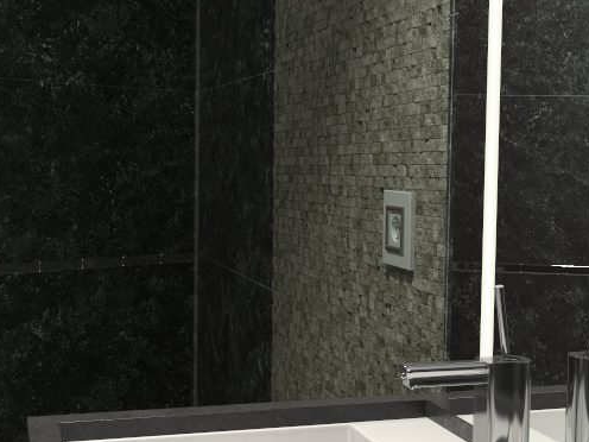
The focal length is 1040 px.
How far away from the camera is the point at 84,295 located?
3.32 meters

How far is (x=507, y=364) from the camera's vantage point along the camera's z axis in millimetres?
1161

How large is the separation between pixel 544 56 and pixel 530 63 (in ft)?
0.11

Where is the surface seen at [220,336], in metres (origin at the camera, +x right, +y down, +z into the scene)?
(-0.23, 0.36, 3.23)

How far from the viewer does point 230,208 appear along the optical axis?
10.1 feet

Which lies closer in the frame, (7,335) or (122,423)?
(122,423)

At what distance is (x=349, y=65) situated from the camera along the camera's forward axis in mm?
2024

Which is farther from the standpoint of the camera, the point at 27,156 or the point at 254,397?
the point at 27,156

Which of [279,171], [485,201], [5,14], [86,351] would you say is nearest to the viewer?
[485,201]

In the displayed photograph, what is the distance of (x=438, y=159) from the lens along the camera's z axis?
1.61 meters

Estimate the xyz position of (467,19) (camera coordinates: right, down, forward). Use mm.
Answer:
(237, -275, 1409)

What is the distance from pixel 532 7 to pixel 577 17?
107 mm

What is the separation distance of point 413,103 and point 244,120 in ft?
4.12

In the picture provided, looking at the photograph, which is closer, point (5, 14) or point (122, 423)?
point (122, 423)

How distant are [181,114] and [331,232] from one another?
59.6 inches

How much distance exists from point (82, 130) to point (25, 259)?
0.44m

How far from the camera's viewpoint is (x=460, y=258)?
1433mm

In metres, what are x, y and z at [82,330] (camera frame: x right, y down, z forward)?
(-0.67, 0.35, 3.32)

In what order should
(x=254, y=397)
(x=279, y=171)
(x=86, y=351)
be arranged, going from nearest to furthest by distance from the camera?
(x=279, y=171), (x=254, y=397), (x=86, y=351)

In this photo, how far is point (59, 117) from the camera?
323 cm

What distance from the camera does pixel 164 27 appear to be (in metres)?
3.47

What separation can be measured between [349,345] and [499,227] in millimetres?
764

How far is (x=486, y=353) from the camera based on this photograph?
1356 mm
